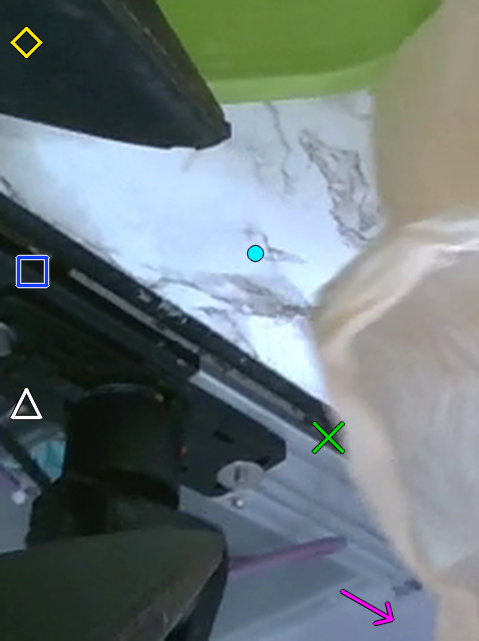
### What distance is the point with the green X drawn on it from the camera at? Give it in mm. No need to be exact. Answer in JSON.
{"result_mm": 544}

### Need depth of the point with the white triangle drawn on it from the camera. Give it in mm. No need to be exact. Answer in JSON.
{"result_mm": 499}

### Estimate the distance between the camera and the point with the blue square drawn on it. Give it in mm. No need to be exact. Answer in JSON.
{"result_mm": 437}

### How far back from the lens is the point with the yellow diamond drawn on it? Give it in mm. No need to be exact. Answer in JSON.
{"result_mm": 104}

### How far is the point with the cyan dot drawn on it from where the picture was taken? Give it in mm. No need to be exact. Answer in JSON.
{"result_mm": 429}

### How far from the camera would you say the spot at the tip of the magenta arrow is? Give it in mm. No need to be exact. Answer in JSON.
{"result_mm": 674}

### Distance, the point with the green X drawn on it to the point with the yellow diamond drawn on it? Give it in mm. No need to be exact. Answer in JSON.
{"result_mm": 459}

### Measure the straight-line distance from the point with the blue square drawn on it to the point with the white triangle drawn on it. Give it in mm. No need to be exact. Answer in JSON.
{"result_mm": 95}

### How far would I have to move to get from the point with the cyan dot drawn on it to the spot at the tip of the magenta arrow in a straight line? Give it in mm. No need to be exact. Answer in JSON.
{"result_mm": 377}

